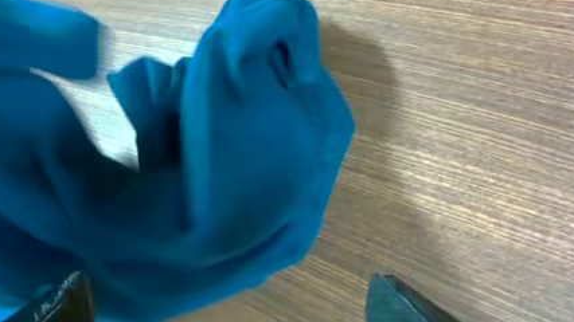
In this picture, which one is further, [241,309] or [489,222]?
[241,309]

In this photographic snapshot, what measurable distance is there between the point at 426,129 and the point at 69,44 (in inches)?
8.94

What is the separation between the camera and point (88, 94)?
17.13 inches

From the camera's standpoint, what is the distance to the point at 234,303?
321mm

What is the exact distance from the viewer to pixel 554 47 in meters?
0.287

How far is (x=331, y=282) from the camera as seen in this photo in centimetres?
30.1

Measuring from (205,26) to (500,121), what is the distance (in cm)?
25.9

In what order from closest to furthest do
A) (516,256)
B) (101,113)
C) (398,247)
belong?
1. (516,256)
2. (398,247)
3. (101,113)

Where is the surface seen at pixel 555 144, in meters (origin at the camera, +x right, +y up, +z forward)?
(0.158, 0.011, 0.274)

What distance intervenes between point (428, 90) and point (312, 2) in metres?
0.124

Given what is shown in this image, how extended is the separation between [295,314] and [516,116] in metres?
0.192

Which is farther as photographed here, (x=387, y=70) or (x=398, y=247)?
(x=387, y=70)

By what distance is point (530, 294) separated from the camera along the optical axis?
26.2 centimetres

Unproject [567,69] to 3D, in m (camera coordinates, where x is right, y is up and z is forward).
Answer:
(0.171, 0.057, 0.281)

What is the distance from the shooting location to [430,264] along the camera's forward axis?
0.927 ft

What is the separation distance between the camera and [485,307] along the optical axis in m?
0.267

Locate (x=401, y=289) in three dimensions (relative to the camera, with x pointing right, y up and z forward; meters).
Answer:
(0.022, -0.024, 0.088)

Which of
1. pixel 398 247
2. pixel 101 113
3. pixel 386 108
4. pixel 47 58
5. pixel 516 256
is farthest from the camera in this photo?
pixel 101 113

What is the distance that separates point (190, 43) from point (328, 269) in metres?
0.239

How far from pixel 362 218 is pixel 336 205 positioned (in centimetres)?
1.9

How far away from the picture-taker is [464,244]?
279 millimetres

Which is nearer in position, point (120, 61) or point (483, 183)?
point (483, 183)

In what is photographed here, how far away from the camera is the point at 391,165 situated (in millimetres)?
305
